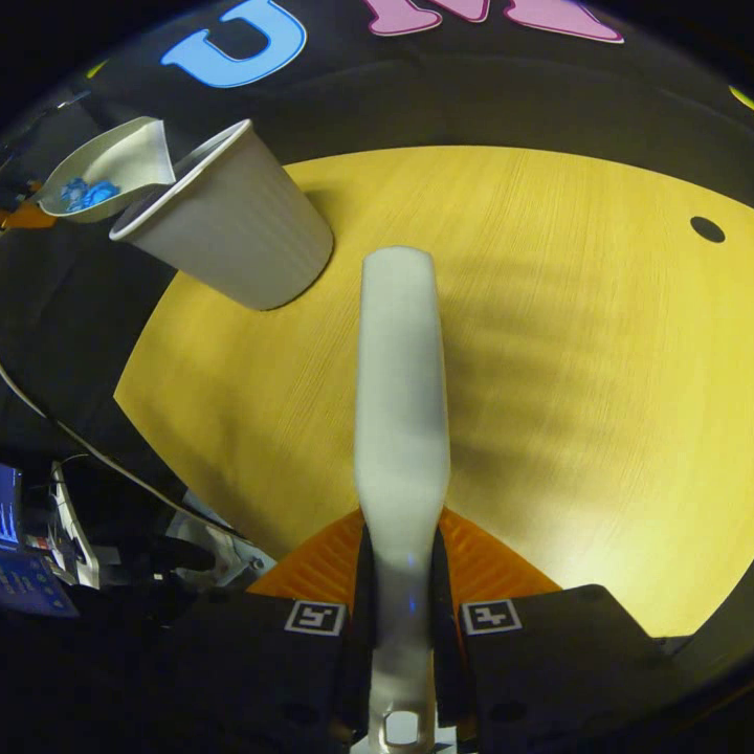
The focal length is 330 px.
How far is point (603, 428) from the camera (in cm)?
21.7
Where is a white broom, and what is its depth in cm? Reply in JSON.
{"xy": [400, 408], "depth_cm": 10.2}
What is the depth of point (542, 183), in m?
0.287
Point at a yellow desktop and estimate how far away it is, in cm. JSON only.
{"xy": [581, 346], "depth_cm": 23.9}
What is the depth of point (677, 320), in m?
0.210
